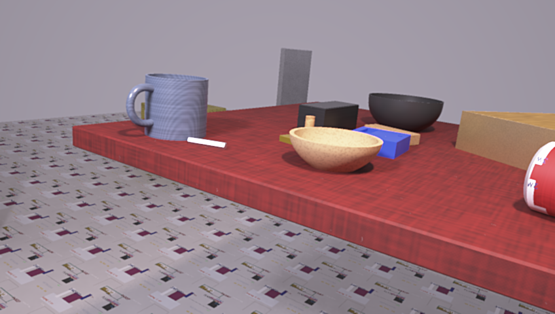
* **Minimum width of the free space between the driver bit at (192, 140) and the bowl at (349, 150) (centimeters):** 8.6cm
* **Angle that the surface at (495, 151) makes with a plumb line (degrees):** 0 deg
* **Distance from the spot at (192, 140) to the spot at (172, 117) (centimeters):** 4.2cm
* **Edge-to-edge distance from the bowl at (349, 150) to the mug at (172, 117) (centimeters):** 13.6cm
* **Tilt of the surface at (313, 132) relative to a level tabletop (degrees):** 76 deg
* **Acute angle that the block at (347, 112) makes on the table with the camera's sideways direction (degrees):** 54 deg
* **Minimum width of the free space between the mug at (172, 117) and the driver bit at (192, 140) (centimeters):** 1.3cm
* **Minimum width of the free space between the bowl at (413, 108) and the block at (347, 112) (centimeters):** 4.9cm
